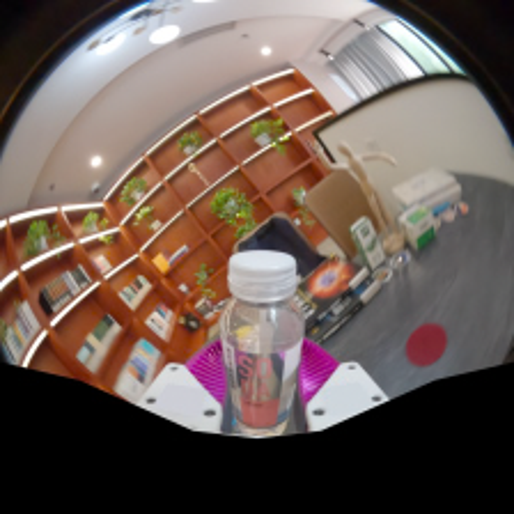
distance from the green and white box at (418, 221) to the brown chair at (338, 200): 71 cm
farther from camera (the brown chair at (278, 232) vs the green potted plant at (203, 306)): the green potted plant
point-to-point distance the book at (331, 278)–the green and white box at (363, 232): 14 cm
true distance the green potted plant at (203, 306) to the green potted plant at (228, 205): 142 cm
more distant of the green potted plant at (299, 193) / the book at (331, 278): the green potted plant
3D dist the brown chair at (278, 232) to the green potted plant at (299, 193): 153 cm
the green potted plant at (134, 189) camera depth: 197 cm
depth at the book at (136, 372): 115 cm
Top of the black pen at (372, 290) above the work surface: 2 cm
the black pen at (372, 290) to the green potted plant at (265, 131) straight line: 224 cm
